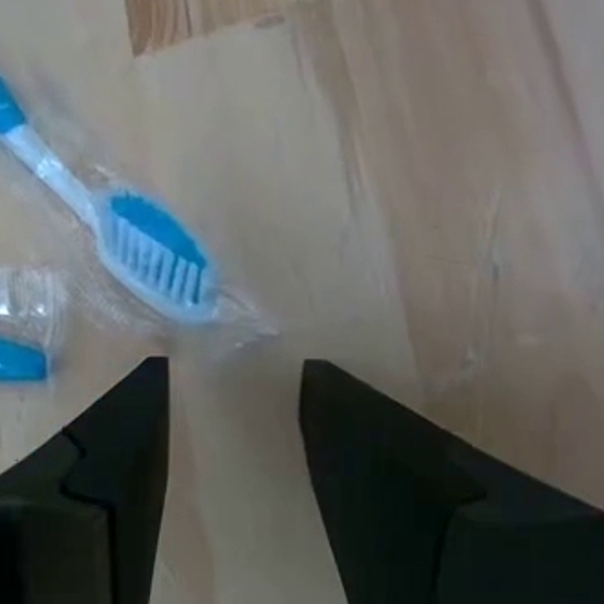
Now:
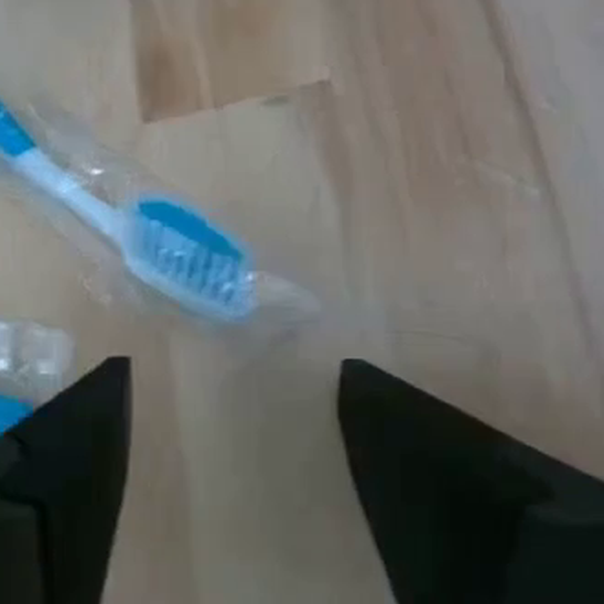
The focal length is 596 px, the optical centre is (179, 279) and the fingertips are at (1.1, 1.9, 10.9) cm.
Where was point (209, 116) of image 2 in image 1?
[200, 43]
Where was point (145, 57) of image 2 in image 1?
out of view
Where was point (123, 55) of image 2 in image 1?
out of view
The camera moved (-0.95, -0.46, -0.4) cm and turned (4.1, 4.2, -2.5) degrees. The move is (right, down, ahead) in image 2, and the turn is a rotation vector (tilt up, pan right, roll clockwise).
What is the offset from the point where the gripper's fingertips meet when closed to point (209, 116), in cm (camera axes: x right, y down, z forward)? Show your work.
In image 1: (200, 43)
Lens distortion: small
Without the rotation = (200, 43) rotated by (-4.1, -4.2, 2.5) degrees = (165, 91)
Parallax in x = 165 - 209 = -44 px
Pixels from centre = 165 - 179 = -14 px
Depth = (focal length × move right - pixels from centre × move ahead) / parallax = (596 × (-0.95) - (-14) × (-0.4)) / (-44) = (-566.2 - 5.6) / (-44) = -571.8 / (-44) = 13.0 cm
Right of the camera = (x - centre x) × depth / focal length = (209 - 179) × 13.0 / 596 = 0.7 cm
Down from the camera = (y - centre y) × depth / focal length = (116 - 279) × 13.0 / 596 = -3.6 cm
From the fingertips = (right, down, depth) - fingertips = (0.7, -3.6, 13.0) - (1.1, 1.9, 10.9) = (-0.4, -5.5, 2.1) cm
Between the fingers? no
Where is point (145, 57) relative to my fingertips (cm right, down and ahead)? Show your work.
In image 1: out of view, so can't triangulate
Depth ≈ 14.1 cm
Right of the camera = (x - centre x) × depth / focal length = (145 - 179) × 14.1 / 596 = -0.8 cm
Down from the camera = (y - centre y) × depth / focal length = (57 - 279) × 14.1 / 596 = -5.3 cm
From the fingertips = (right, down, depth) - fingertips = (-0.8, -5.3, 14.1) - (1.1, 1.9, 10.9) = (-1.9, -7.2, 3.2) cm
Between the fingers? no
